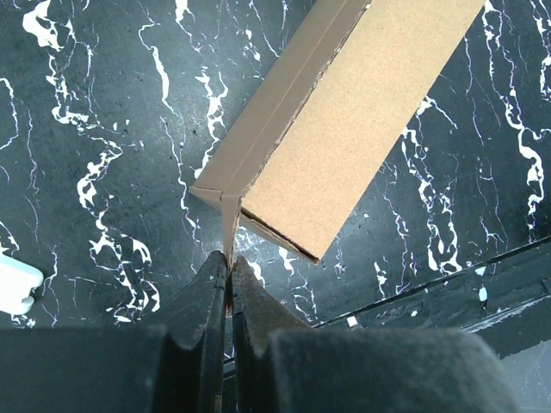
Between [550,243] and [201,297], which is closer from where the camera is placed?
[201,297]

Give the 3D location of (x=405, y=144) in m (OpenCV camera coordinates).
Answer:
(0.137, -0.065, 0.414)

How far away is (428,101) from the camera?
0.416 meters

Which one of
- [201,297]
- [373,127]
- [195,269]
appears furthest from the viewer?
[195,269]

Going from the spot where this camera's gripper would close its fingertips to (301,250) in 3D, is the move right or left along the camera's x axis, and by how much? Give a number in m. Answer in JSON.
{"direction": "right", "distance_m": 0.032}

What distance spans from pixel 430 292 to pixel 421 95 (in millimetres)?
299

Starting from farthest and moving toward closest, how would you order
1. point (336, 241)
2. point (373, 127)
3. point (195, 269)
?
point (336, 241) → point (195, 269) → point (373, 127)

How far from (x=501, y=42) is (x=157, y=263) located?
0.439m

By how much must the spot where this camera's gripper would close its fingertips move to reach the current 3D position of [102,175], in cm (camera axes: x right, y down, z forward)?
(-14.1, -4.8, 18.2)

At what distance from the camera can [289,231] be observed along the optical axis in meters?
0.187

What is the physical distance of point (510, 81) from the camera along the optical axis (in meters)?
0.443

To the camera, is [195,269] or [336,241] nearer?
[195,269]

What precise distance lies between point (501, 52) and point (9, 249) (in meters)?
0.546

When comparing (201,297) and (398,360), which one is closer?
(398,360)

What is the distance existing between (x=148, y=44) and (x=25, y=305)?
0.848 ft

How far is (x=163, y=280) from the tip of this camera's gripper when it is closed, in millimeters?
232

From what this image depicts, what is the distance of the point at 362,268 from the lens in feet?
1.353

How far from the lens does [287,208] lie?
0.607ft

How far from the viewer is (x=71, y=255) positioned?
0.328m

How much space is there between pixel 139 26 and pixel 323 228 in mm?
267

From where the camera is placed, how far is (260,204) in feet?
0.592

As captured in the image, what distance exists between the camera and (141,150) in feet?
1.110

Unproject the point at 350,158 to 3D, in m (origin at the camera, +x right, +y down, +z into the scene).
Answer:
(0.037, -0.024, 0.194)

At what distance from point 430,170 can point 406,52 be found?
0.251 m

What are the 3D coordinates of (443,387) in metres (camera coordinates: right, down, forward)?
(0.014, 0.015, 0.032)

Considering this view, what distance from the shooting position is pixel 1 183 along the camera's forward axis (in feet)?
1.005

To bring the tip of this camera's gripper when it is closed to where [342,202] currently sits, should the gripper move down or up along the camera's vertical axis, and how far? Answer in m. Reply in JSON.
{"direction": "up", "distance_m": 0.021}
